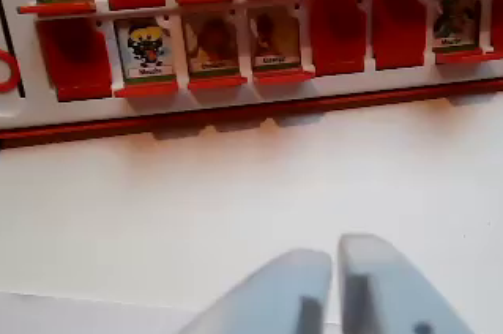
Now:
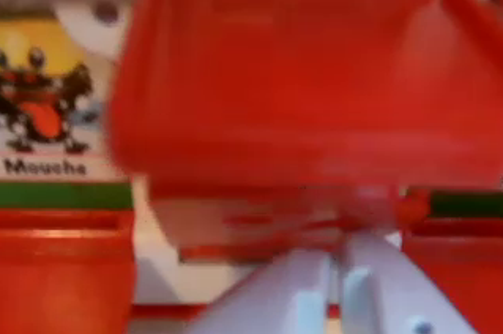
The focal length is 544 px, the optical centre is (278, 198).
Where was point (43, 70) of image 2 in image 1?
[150, 39]
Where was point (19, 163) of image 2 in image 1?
[143, 70]
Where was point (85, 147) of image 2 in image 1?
[161, 62]
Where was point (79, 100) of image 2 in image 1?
[159, 47]
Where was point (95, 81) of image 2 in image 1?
[163, 41]
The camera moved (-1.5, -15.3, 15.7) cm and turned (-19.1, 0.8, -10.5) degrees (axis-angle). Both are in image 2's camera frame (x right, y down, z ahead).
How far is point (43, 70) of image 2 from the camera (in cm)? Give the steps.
Same point in image 1: (150, 39)
Lens distortion: small
Corrected for the turn = (150, 39) rotated by (19.1, -0.8, 10.5) degrees = (173, -216)
Disparity in y = -216 - 70 = -286 px
Pixels from centre = -216 - 198 = -414 px
Depth = (focal length × move down - pixels from centre × move ahead) / disparity = (544 × (-15.3) - (-414) × 15.7) / (-286) = (-8323.2 - (-6499.8)) / (-286) = -1823.4 / (-286) = 6.4 cm
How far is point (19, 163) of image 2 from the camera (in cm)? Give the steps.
Same point in image 1: (143, 70)
Lens distortion: small
Corrected for the turn = (143, 70) rotated by (19.1, -0.8, 10.5) degrees = (161, -175)
Disparity in y = -175 - 163 = -338 px
Pixels from centre = -175 - 198 = -373 px
Depth = (focal length × move down - pixels from centre × move ahead) / disparity = (544 × (-15.3) - (-373) × 15.7) / (-338) = (-8323.2 - (-5856.1)) / (-338) = -2467.1 / (-338) = 7.3 cm
